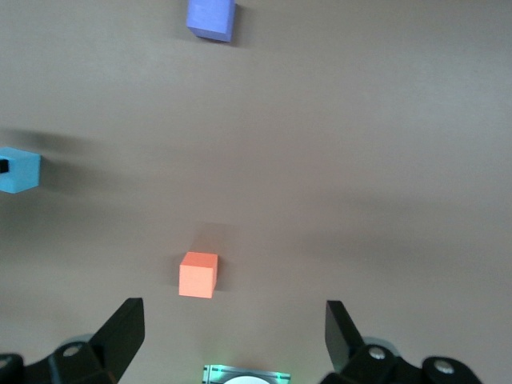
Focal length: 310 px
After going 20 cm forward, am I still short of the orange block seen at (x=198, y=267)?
yes
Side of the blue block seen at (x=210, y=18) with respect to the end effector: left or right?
left
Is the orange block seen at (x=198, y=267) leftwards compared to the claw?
yes
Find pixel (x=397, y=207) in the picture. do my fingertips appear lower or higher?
lower
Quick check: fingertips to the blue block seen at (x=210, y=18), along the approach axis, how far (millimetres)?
325 mm
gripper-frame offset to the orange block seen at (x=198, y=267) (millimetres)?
left 94 mm, down 119 mm, forward 382 mm
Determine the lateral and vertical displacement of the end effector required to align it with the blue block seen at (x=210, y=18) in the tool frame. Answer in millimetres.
left 56 mm, up 283 mm
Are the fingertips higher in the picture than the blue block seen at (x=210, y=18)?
no
